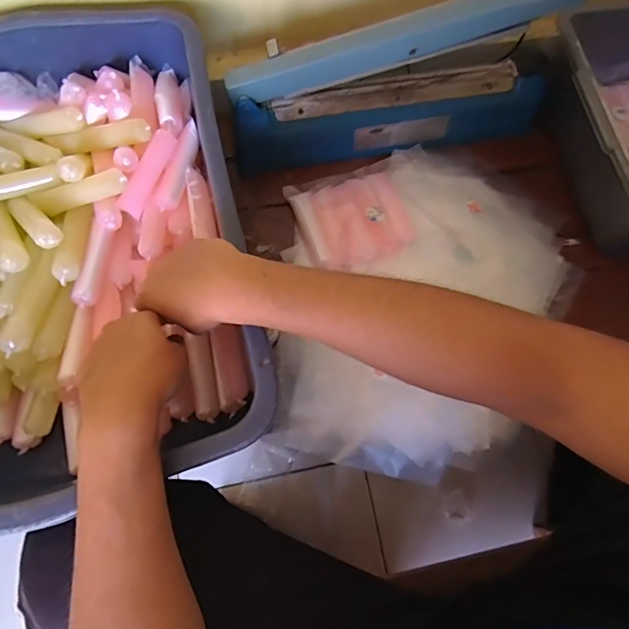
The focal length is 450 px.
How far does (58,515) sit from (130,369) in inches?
4.63

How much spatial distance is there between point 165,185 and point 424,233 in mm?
301

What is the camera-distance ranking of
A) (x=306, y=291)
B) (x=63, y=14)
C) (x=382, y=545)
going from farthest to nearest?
(x=382, y=545)
(x=63, y=14)
(x=306, y=291)

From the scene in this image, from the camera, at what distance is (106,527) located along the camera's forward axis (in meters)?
0.29

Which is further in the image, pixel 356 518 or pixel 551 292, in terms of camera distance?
pixel 356 518

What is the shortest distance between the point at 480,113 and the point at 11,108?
58.1cm

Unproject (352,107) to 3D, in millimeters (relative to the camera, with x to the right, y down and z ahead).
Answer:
(46, -251, 533)

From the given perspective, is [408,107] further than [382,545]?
No

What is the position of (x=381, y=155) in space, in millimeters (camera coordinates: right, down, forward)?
(90, -213, 588)

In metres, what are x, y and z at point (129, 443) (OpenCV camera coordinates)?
(-0.120, 0.084, 0.301)

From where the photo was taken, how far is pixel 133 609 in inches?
11.00

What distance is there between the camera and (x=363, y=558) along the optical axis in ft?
2.37

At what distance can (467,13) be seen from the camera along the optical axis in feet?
1.65

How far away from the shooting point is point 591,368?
257 millimetres

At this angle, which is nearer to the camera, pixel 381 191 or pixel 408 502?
pixel 381 191

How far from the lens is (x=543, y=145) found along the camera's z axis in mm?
594

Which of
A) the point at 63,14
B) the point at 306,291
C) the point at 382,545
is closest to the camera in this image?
the point at 306,291

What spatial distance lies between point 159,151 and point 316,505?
0.58 m

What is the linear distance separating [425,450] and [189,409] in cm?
25.2

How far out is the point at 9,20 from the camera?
1.588 ft

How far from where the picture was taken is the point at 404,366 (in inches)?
12.22

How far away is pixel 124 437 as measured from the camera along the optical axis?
0.984 ft
